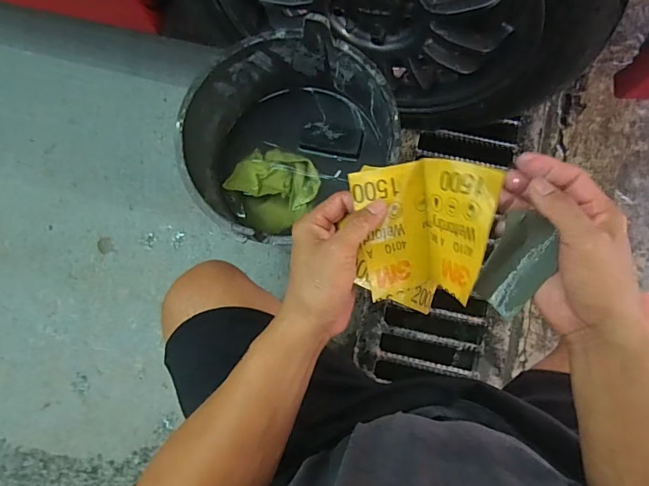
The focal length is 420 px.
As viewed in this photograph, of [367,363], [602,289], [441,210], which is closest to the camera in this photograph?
[602,289]

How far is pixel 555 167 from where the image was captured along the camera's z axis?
1.077ft

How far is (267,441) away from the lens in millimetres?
349

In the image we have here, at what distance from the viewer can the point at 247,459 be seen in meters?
0.337

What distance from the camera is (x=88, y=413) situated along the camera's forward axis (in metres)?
0.836

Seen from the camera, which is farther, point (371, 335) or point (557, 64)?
point (371, 335)

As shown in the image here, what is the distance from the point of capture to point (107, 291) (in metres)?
0.868

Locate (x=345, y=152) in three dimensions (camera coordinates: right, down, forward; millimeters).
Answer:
(37, -149, 698)

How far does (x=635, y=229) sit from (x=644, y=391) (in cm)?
62.0

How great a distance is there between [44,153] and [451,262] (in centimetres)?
92.7

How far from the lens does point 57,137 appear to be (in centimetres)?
94.2

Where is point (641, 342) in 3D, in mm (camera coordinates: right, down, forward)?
(224, 70, 285)

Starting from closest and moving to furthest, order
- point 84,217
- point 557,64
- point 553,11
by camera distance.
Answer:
point 553,11
point 557,64
point 84,217

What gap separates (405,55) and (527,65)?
0.580 ft

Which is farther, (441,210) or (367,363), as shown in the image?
(367,363)

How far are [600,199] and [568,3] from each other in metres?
0.265

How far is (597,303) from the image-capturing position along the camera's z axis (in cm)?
29.4

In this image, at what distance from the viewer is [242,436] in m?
0.336

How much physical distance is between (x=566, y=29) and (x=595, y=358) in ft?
1.266

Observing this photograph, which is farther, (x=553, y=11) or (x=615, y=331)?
(x=553, y=11)

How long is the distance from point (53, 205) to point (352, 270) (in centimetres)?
81.7

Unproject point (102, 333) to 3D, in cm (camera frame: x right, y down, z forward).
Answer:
(-42.9, 17.6, 85.5)

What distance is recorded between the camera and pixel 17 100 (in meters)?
0.972
